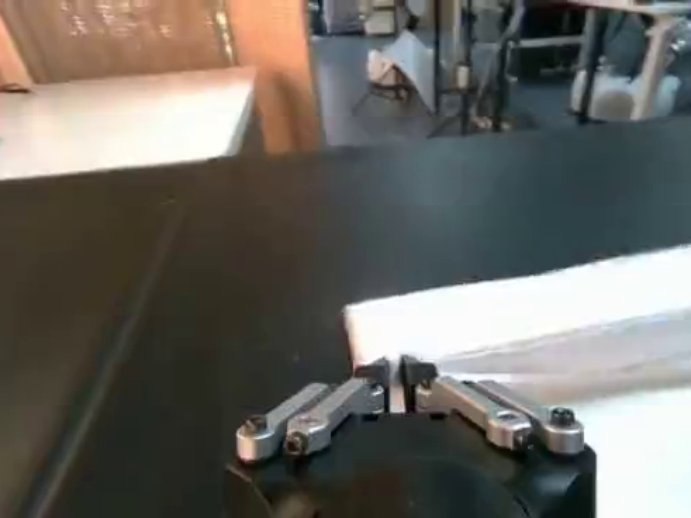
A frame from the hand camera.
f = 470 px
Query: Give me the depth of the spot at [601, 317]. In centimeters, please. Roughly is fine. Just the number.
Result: 28
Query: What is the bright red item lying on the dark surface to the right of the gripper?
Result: It's white, not red.
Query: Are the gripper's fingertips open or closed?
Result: Closed
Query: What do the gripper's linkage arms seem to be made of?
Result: Silvery metal
